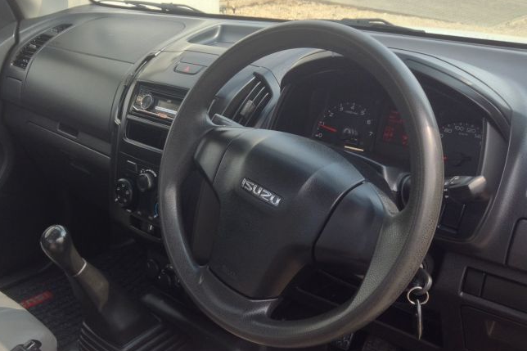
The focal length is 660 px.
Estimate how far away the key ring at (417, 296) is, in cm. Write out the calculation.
Edges: (406, 295), (429, 295)
Actual size ≈ 4.0 cm
Apparent size = 429 - 406 = 23 px
Depth = focal length · actual size / apparent size = 660 · 4.0 / 23 = 114.8 cm
